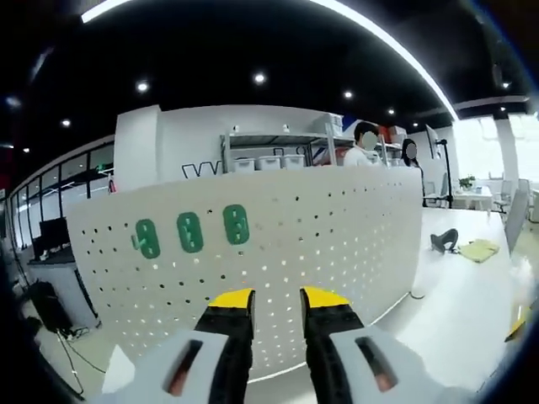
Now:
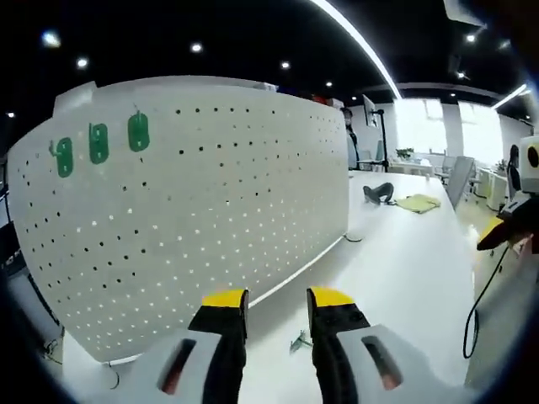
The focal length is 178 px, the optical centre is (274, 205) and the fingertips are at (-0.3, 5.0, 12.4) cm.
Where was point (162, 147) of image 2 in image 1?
[262, 238]
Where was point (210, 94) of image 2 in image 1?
[306, 180]
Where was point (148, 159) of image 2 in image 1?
[248, 251]
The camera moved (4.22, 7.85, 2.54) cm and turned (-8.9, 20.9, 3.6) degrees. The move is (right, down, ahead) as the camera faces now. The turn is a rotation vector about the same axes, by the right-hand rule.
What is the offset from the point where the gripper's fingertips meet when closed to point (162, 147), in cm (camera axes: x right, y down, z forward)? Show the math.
Same point in image 1: (262, 238)
Lens distortion: too large to triangulate
Depth: about 16.8 cm
Right of the camera: about -12.8 cm
Down from the camera: about -6.7 cm
From the fingertips = (right, down, depth) - fingertips = (-12.8, -6.7, 16.8) - (-0.3, 5.0, 12.4) = (-12.5, -11.7, 4.4) cm
Between the fingers? no
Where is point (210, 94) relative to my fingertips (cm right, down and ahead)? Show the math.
Same point in image 1: (306, 180)
Lens distortion: too large to triangulate
Depth: about 19.2 cm
Right of the camera: about -8.4 cm
Down from the camera: about -14.8 cm
From the fingertips = (right, down, depth) - fingertips = (-8.4, -14.8, 19.2) - (-0.3, 5.0, 12.4) = (-8.1, -19.8, 6.8) cm
Between the fingers? no
